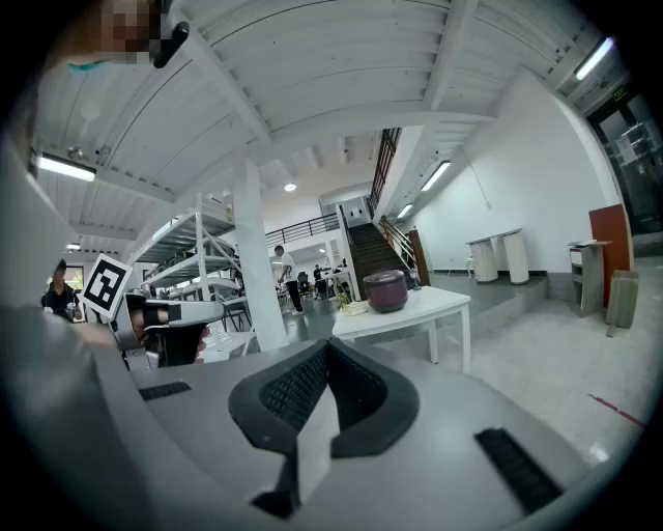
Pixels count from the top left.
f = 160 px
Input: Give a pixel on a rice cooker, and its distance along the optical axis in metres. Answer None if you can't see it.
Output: [385, 290], 0.84 metres
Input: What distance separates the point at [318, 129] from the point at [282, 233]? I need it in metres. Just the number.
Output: 7.00
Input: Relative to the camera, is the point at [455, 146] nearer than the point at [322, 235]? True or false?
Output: True.
